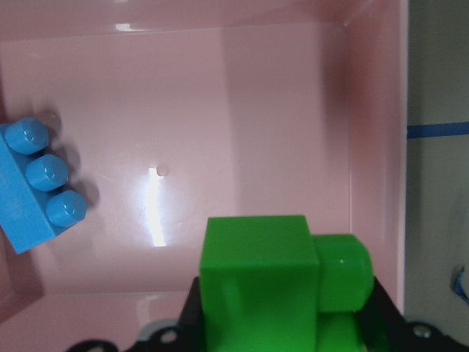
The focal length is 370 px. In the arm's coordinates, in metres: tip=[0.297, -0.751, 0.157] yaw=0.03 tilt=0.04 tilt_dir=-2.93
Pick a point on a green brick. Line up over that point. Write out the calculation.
Green brick: pixel (263, 276)
Going straight down, the gripper lands at: (283, 294)
Error right in the image ≈ -0.007 m
Error up in the image ≈ 0.026 m
Image right, in the arm's axes = (cos(yaw), sin(yaw)) = (cos(0.03), sin(0.03)) = (1.000, 0.030)
Image up, in the arm's axes = (-sin(yaw), cos(yaw)) = (-0.030, 1.000)
Move = error right × image right + error up × image up = -0.007 × (1.000, 0.030) + 0.026 × (-0.030, 1.000) = (-0.008, 0.026) m
Goal = tip + move = (0.297, -0.751) + (-0.008, 0.026) = (0.289, -0.725) m
Distance to move = √((-0.008)² + 0.026²) = 0.027 m
Lined up before moving (within 0.02 m)? 0.027 ≥ 0.02, so no
